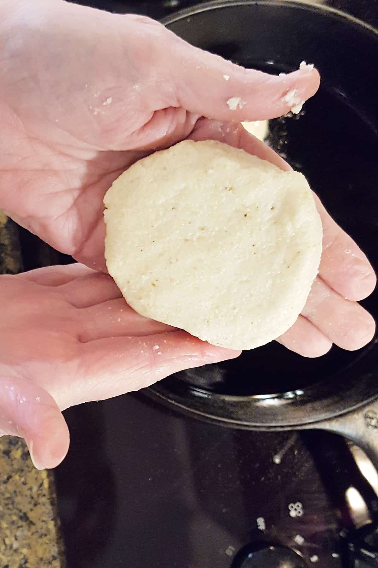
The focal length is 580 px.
The z-distance from the camera to the round dough patty at (214, 242) is 24 cm.
The z-distance from the camera to the surface at (332, 20) is 29 cm.
The z-distance from the camera to the surface at (118, 122) is 23 cm.
The z-distance from the camera to the surface at (67, 178) is 26 cm.
The z-distance from the camera to the surface at (11, 203) is 26 cm.
